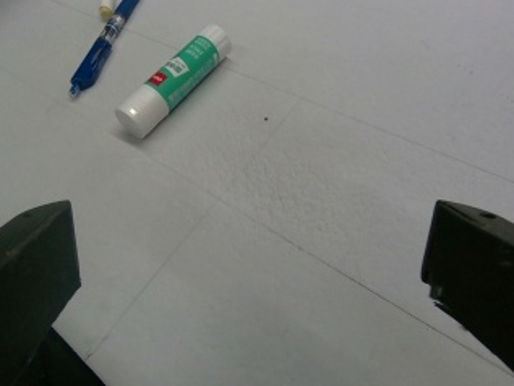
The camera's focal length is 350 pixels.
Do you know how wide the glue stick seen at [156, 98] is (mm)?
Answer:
24 millimeters
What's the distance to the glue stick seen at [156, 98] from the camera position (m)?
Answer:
0.23 meters
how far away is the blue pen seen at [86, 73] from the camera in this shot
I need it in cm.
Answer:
27 centimeters
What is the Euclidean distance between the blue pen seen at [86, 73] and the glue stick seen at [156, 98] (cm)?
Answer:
8 centimeters
